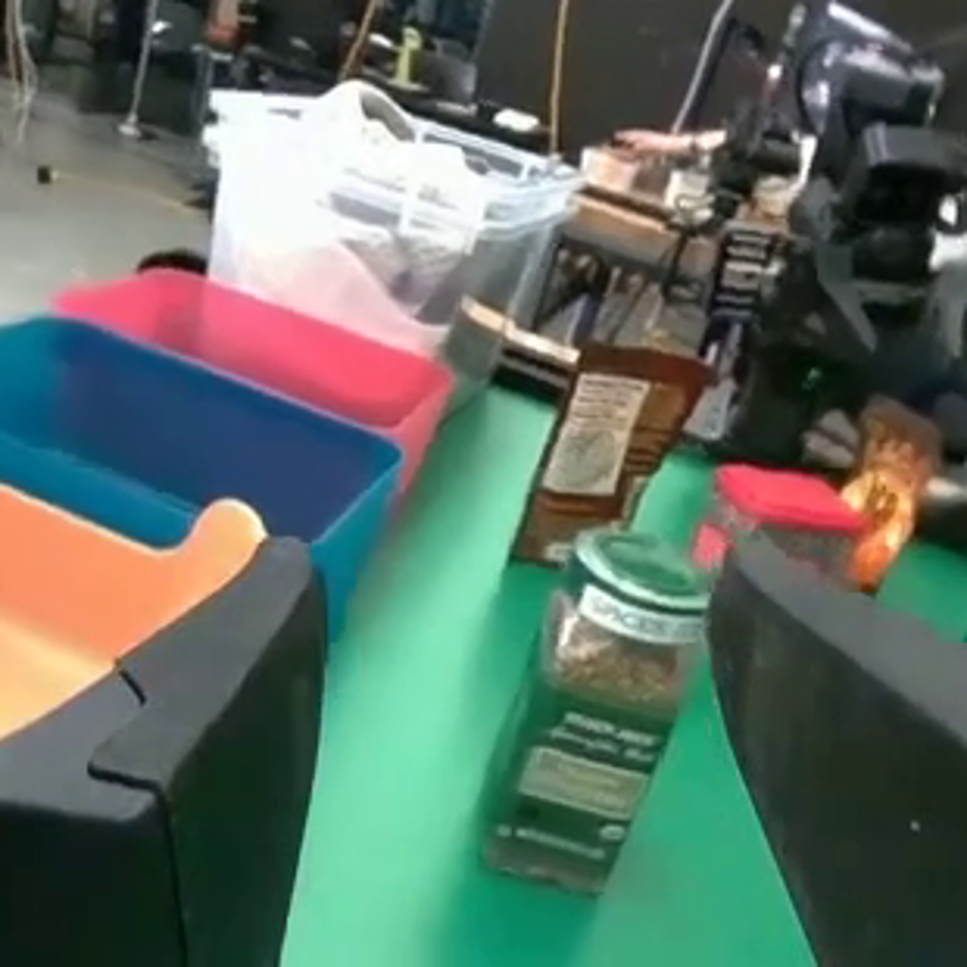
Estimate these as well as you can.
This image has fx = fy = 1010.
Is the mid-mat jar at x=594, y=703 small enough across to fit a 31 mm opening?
No
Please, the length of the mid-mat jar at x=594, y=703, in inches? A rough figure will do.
Roughly 4 in at its longest.
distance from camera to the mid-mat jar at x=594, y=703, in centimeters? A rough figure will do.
It's roughly 29 cm from the lens.
